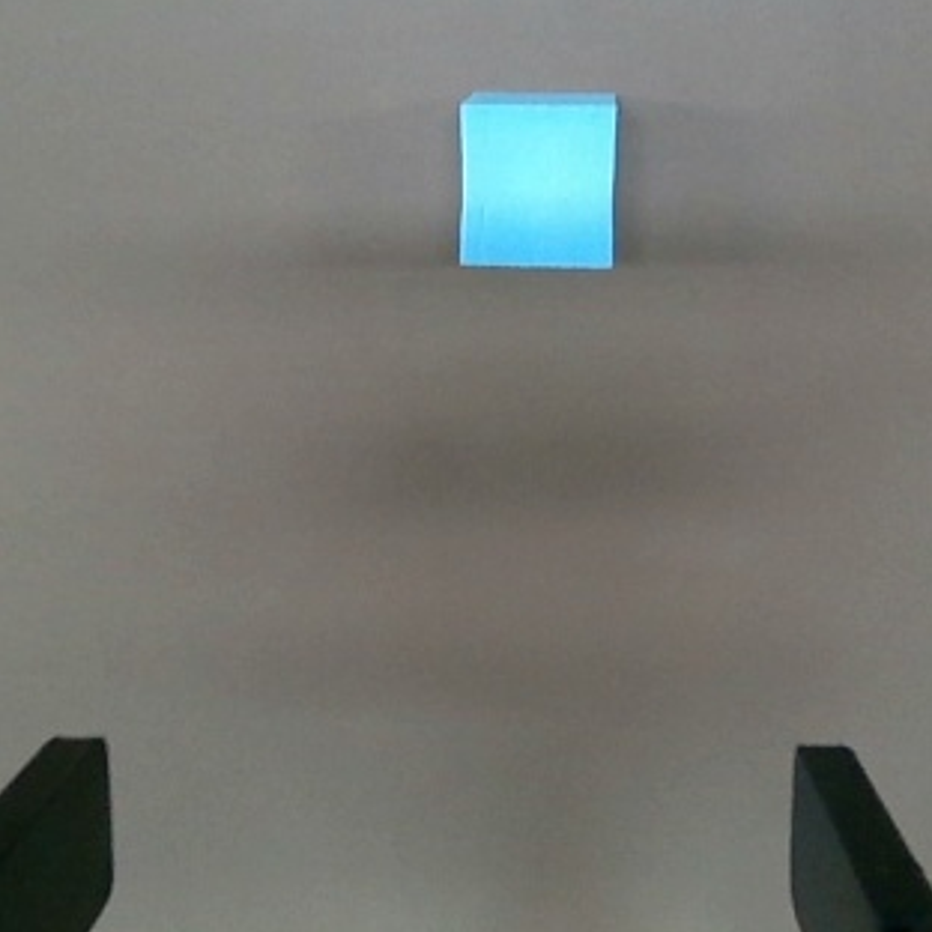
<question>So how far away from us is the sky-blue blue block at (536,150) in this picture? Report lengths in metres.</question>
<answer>Somewhere near 0.428 metres.</answer>
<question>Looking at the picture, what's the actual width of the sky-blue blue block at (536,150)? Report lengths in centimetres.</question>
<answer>About 5.5 centimetres, judging by the image.</answer>
